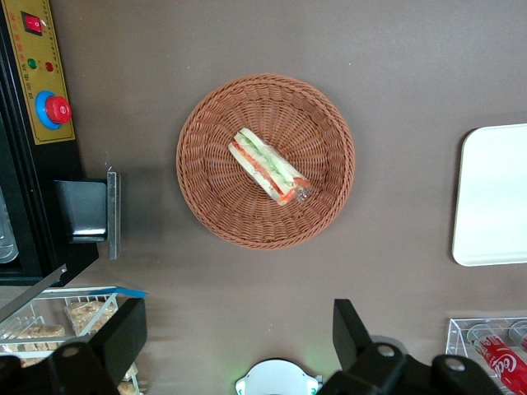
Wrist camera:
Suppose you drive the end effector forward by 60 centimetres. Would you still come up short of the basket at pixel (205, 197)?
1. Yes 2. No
2

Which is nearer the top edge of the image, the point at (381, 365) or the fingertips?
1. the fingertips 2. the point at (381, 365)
1

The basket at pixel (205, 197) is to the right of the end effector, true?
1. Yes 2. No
2

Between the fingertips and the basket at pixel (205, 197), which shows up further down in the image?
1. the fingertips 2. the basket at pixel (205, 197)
1

